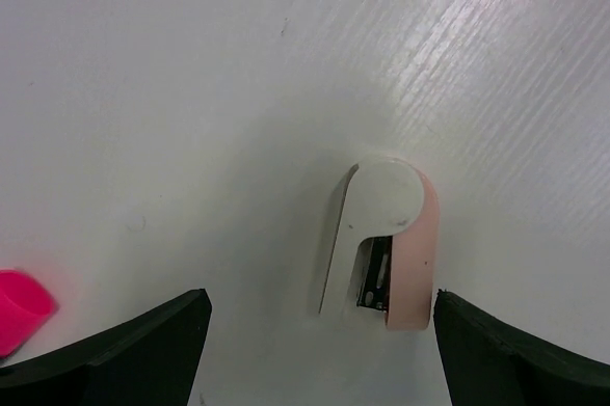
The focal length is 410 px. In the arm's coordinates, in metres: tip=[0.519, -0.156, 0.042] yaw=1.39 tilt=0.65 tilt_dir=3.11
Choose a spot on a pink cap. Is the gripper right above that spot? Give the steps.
Pink cap: at (28, 305)
Where the gripper would land: (321, 291)
Error right in the picture: about -0.124 m
Error up in the picture: about -0.008 m
Picture right, in the arm's axes = (cos(yaw), sin(yaw)) = (cos(1.39), sin(1.39)) = (0.180, 0.984)
Picture up, in the arm's axes = (-sin(yaw), cos(yaw)) = (-0.984, 0.180)
Move = error right * picture right + error up * picture up = -0.124 * (0.180, 0.984) + (-0.008) * (-0.984, 0.180) = (-0.014, -0.123) m
Target = tip + move = (0.519, -0.156) + (-0.014, -0.123) = (0.505, -0.279) m
Length of the move = sqrt((-0.014)^2 + (-0.123)^2) = 0.124 m
Lined up (within 0.02 m)? 0.124 >= 0.02, so no
